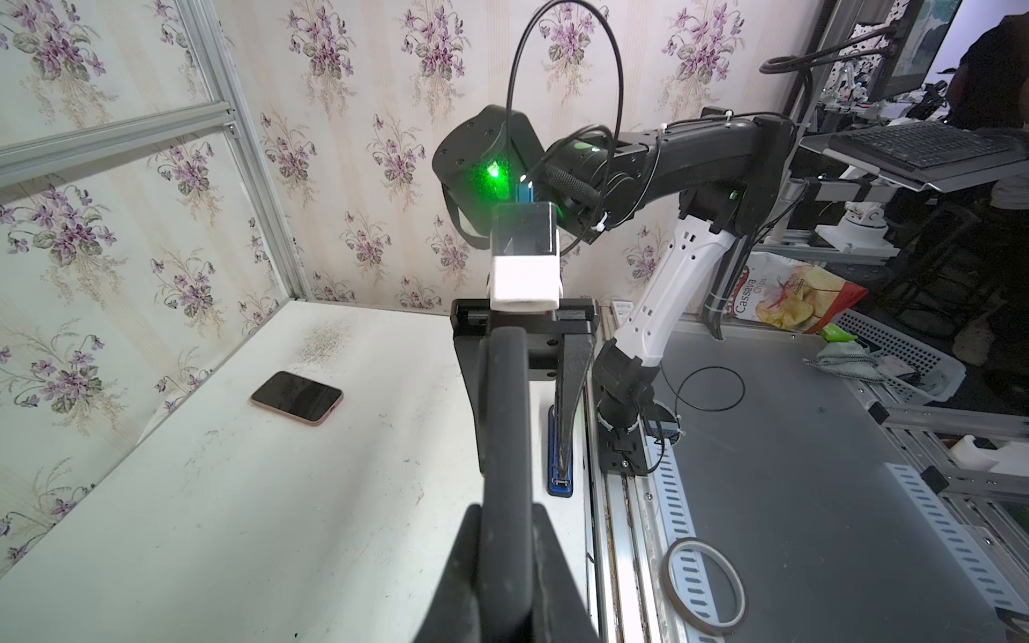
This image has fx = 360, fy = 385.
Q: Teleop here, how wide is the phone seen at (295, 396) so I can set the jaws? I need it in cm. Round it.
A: 7 cm
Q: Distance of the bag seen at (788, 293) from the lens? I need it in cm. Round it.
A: 78 cm
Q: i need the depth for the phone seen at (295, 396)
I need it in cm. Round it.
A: 65 cm
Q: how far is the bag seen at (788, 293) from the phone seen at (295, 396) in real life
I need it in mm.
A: 1009 mm
